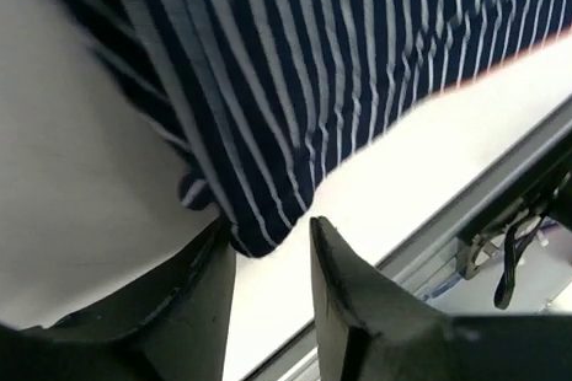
Operator: Verify: TCP axis passes within 3 centimeters of the garment at x=272, y=9.
Robot: No
Operator: What's the camera depth reading for the garment at x=272, y=9? Report lengths in centimeters.
Robot: 11 centimeters
